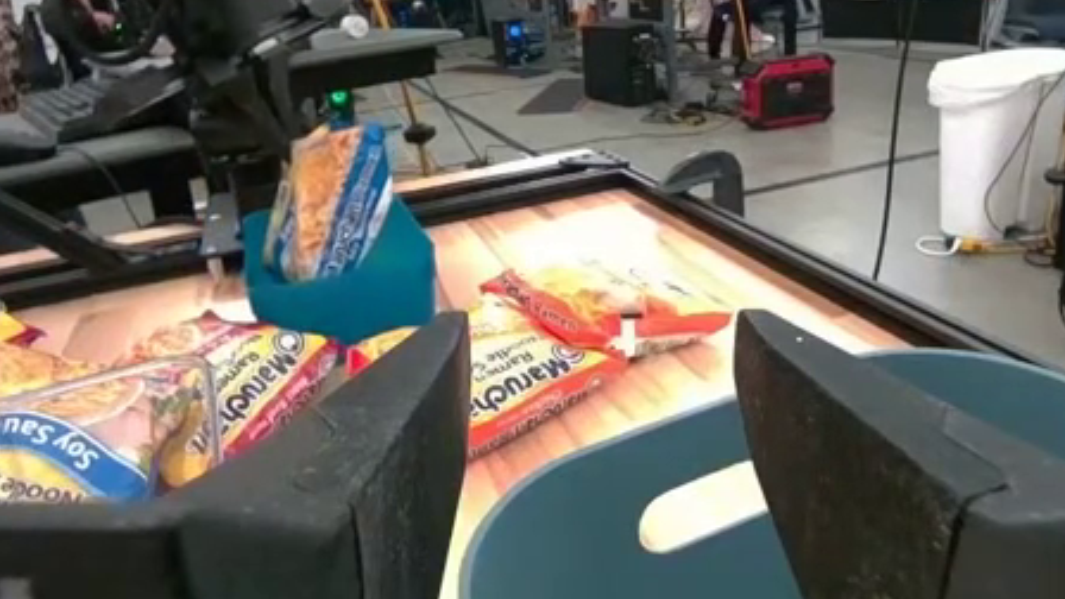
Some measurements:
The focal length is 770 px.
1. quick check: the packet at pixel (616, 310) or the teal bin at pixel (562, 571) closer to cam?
the teal bin
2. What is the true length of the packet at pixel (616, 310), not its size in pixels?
15.3 cm
